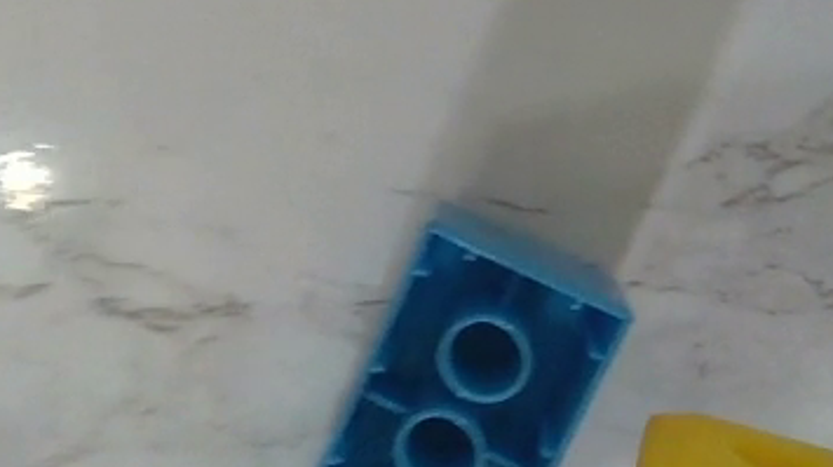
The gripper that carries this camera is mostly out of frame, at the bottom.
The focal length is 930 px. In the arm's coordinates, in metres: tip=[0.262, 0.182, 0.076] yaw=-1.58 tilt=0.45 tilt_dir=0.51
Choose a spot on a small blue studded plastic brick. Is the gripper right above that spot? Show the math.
Small blue studded plastic brick: at (503, 336)
Going straight down, the gripper lands at: (387, 329)
Error right in the picture ≈ 0.017 m
Error up in the picture ≈ -0.001 m
Picture right, in the arm's axes = (cos(yaw), sin(yaw)) = (cos(-1.58), sin(-1.58)) = (-0.009, -1.000)
Picture up, in the arm's axes = (-sin(yaw), cos(yaw)) = (1.000, -0.009)
Move = error right * picture right + error up * picture up = 0.017 * (-0.009, -1.000) + (-0.001) * (1.000, -0.009) = (-0.001, -0.017) m
New position = tip + move = (0.262, 0.182) + (-0.001, -0.017) = (0.261, 0.165) m
Length of the move = sqrt((-0.001)^2 + (-0.017)^2) = 0.017 m
Lined up (within 0.02 m)? 0.017 < 0.02, so yes
